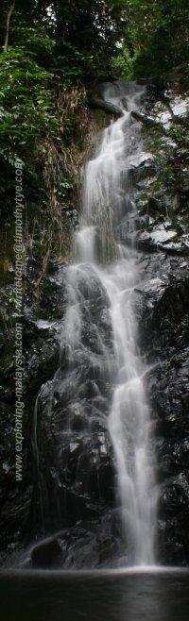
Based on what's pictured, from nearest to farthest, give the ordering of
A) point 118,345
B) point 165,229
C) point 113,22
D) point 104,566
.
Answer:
point 104,566
point 118,345
point 165,229
point 113,22

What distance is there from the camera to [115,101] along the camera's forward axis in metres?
11.0

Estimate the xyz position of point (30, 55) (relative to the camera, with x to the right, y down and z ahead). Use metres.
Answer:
(-1.30, -5.20, 9.66)

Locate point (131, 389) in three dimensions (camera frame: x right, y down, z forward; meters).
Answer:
(0.45, 0.96, 5.77)

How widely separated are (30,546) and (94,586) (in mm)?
1409

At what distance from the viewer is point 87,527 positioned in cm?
482

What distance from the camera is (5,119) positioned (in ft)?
23.3

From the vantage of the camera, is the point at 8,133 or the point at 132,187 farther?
the point at 132,187

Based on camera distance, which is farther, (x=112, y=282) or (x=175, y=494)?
(x=112, y=282)

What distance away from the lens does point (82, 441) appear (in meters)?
5.21

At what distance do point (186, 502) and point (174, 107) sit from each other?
8077 mm

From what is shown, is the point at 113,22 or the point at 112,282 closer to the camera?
the point at 112,282

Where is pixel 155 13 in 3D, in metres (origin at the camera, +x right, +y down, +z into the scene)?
(1.55, -7.55, 12.05)

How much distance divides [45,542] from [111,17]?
12.0 m

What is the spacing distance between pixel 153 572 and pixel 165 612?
47.1 inches

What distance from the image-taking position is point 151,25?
1230 centimetres

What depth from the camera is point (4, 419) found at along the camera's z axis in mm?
5711

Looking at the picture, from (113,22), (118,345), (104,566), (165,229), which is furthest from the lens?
(113,22)

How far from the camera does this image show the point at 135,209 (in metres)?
8.03

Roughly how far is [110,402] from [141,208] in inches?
146

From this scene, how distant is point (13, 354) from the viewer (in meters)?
6.07

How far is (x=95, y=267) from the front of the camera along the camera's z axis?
24.8 feet

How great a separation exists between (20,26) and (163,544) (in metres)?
10.2
